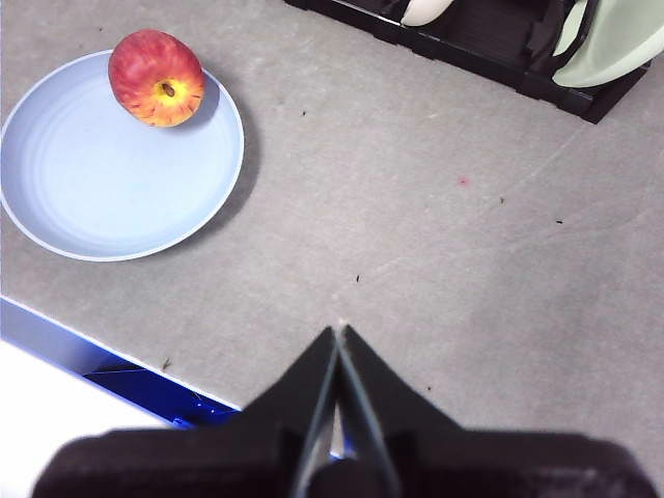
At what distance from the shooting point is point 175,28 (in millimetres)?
458

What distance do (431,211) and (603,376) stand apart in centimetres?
19.2

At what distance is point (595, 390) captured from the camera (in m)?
0.373

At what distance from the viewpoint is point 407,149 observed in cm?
43.2

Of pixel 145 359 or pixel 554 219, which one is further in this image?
pixel 554 219

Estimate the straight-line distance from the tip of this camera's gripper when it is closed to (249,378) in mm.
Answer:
250

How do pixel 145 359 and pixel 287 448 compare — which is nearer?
pixel 287 448

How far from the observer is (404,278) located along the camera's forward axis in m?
0.394

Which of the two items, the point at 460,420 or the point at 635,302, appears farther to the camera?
the point at 635,302

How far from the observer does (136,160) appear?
0.409 metres

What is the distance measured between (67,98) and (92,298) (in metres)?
0.184

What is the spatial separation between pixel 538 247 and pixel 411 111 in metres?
0.171

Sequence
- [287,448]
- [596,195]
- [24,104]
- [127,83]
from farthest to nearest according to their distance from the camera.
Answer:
[596,195] > [24,104] > [127,83] > [287,448]

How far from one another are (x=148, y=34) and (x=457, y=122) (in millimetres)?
273

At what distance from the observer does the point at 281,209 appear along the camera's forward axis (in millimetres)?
407

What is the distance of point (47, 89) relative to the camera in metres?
0.403

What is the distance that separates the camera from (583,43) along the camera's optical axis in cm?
40.9

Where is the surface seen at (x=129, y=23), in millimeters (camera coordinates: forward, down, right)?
(456, -218, -205)

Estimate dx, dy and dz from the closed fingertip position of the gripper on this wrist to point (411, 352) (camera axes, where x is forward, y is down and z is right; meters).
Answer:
(0.241, 0.058, 0.057)

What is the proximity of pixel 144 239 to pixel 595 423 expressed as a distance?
15.14 inches

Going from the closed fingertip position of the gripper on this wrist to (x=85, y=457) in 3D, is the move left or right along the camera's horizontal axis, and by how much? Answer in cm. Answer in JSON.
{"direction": "left", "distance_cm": 2.9}

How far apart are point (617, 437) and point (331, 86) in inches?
15.13

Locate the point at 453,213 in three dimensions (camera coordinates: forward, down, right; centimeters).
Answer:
(41.5, -3.1, 10.1)

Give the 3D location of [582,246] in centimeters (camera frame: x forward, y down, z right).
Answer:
(41.1, -0.1, 21.2)

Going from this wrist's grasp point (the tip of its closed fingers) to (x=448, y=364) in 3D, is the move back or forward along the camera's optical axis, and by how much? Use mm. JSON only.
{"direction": "forward", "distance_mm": 240}

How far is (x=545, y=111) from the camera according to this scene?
0.454m

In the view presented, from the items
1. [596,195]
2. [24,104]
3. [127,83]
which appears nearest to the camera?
[127,83]
